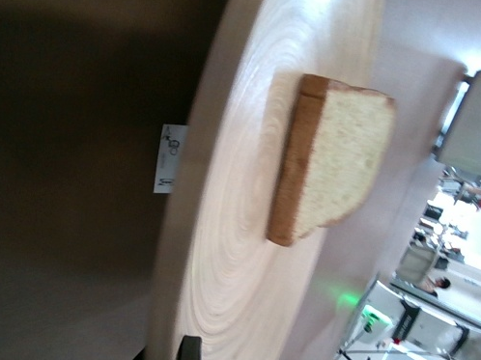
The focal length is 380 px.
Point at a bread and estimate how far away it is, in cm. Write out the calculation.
Position in the image: (342, 122)
Opposite edges: (317, 227), (351, 87)
Span in pixels = sqrt((351 - 317)^2 + (227 - 87)^2) = 144 px
Real span ≈ 8.3 cm
Depth = focal length * real span / span in pixels = 380 * 8.3 / 144 = 21.9 cm
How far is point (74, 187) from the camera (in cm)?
15.7
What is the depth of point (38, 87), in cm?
12.8
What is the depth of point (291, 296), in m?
0.297
